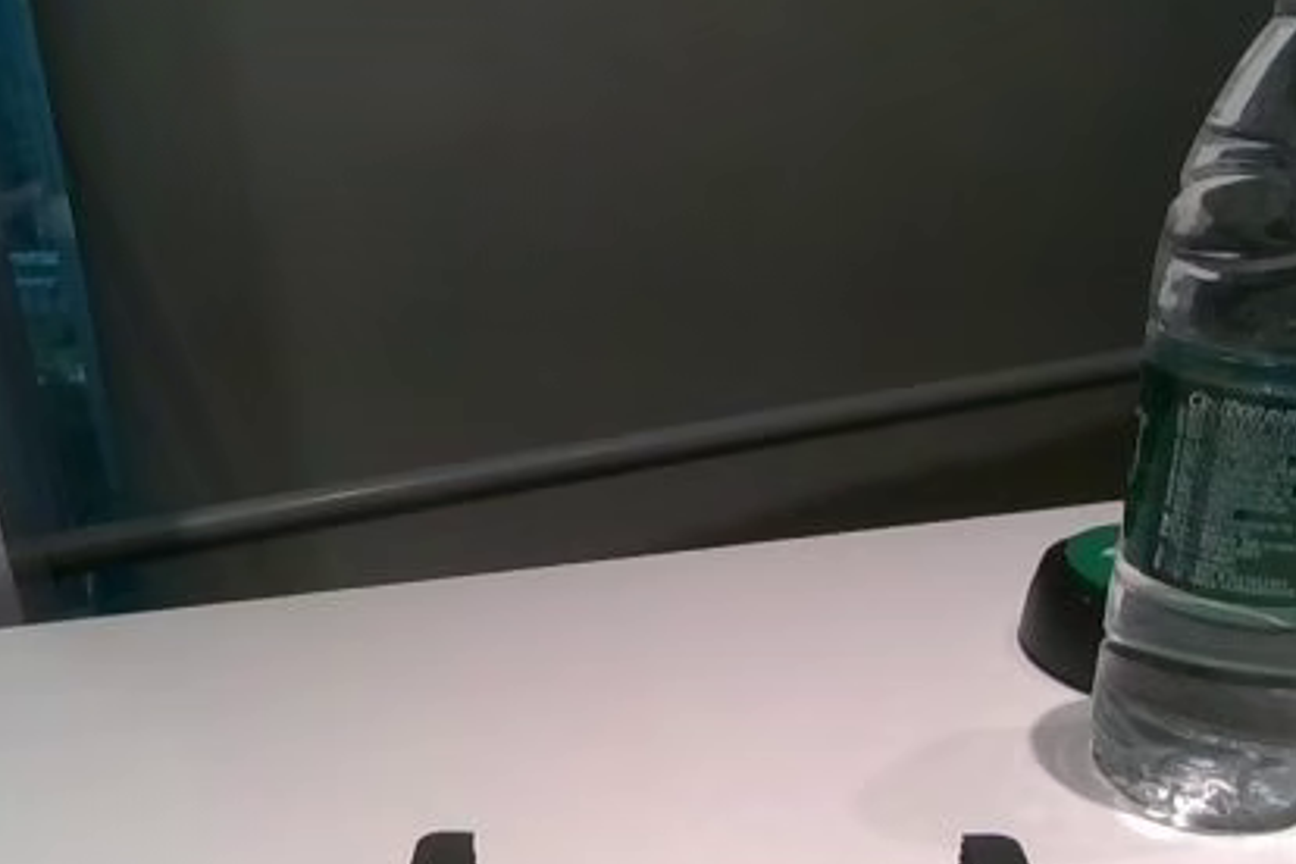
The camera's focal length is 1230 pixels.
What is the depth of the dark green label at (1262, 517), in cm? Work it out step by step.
Physical size ≈ 4.8 cm
Opposite edges: (1254, 601), (1275, 393)
Apparent size = √((1275 - 1254)² + (601 - 393)²) = 209 px
Distance = focal length · physical size / apparent size = 1230 · 4.8 / 209 = 28.2 cm
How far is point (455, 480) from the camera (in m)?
0.738
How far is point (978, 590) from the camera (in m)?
0.457
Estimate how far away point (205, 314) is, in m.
0.805
